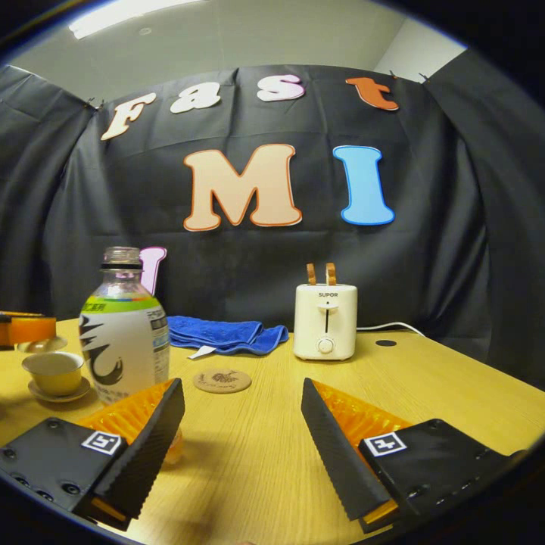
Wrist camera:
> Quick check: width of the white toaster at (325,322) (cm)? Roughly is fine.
12 cm
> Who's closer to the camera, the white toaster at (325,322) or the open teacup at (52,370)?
the open teacup
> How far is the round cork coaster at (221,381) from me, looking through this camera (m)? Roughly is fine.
0.38 m
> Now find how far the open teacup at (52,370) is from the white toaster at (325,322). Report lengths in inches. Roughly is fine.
18 in
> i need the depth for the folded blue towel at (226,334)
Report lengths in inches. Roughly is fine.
25 in
